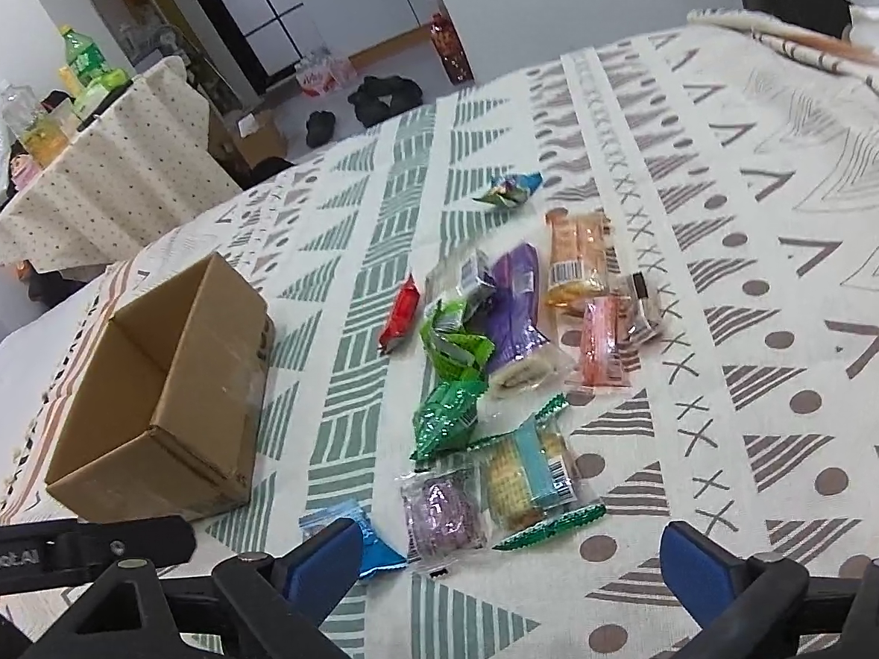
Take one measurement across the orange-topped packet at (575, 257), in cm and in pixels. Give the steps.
Actual size ~ 3.7 cm
Endpoints: (551, 257), (606, 257)
Size in the image = 606 - 551 = 55 px
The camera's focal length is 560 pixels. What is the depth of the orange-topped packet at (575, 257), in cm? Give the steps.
Depth = focal length * actual size / size in the image = 560 * 3.7 / 55 = 37.7 cm
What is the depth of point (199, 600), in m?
0.077
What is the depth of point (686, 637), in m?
0.227
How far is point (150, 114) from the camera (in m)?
0.833
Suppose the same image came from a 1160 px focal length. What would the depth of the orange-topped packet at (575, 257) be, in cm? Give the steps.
Depth = focal length * actual size / size in the image = 1160 * 3.7 / 55 = 78.0 cm
